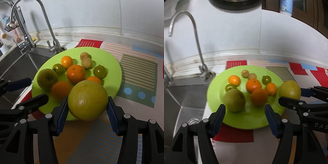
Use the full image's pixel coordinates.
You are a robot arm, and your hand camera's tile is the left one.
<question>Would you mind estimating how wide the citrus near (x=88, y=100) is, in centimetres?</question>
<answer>About 4.5 cm.</answer>
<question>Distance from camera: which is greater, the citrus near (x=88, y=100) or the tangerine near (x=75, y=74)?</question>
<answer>That's the tangerine.</answer>
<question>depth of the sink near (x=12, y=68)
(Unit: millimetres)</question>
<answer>Estimated at 381 mm.</answer>
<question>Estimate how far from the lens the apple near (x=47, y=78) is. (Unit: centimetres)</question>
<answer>About 17.2 cm from the camera.</answer>
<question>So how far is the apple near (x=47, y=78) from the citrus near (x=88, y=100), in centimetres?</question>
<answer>~11.8 cm</answer>
